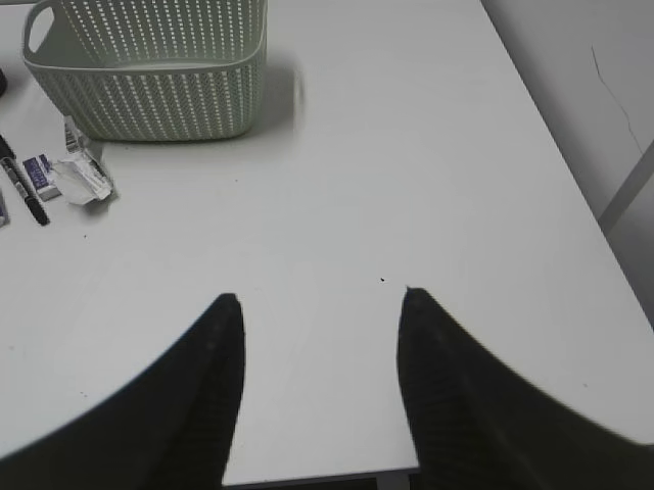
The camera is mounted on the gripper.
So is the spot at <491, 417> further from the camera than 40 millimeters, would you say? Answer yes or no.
yes
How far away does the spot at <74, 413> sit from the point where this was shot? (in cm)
~32.6 centimeters
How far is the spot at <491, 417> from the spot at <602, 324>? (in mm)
~344 millimeters
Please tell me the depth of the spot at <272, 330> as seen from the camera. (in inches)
~14.2 inches
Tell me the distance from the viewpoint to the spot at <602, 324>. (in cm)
~36.4 centimeters
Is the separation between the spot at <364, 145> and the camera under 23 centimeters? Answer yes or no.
no
